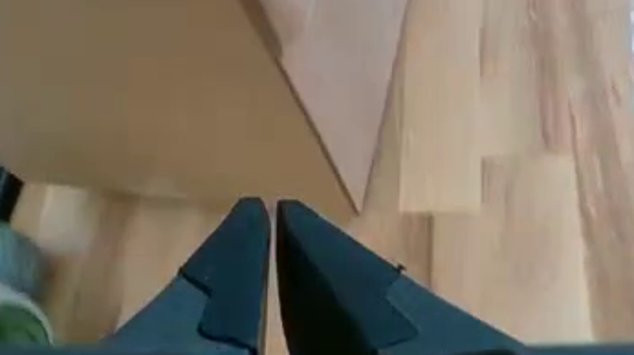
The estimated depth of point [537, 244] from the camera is 31 centimetres.
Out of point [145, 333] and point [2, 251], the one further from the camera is point [2, 251].
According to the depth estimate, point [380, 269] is 8 centimetres from the camera.
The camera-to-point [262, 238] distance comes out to 9 centimetres.
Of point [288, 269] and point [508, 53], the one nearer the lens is point [288, 269].
